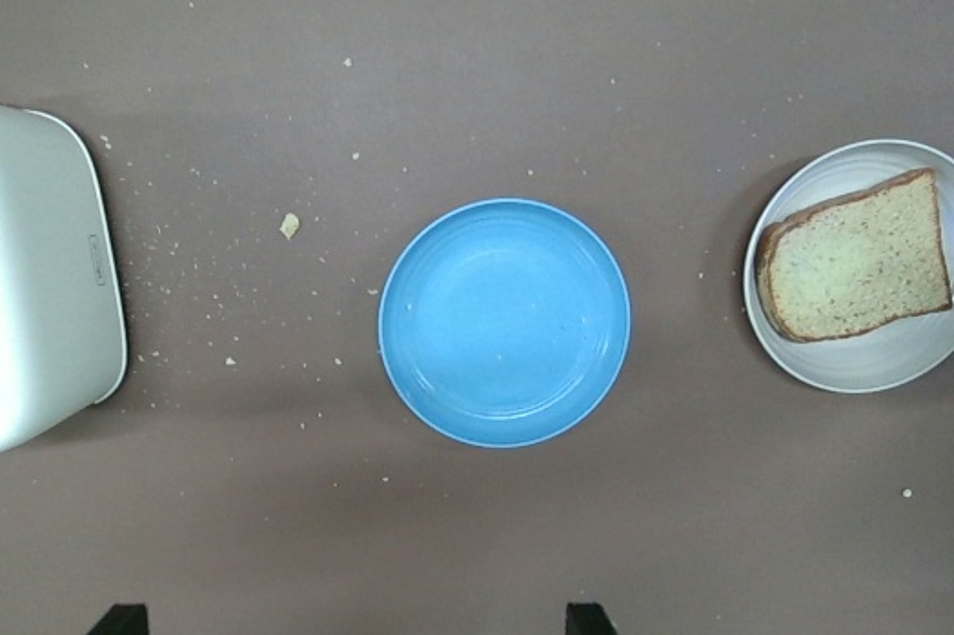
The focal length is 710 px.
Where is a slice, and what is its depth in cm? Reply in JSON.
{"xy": [854, 262], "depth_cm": 54.9}
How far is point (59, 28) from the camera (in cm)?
52.7
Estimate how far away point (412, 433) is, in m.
0.59
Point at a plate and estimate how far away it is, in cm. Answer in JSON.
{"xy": [505, 299], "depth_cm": 56.8}
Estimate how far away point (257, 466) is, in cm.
60.0
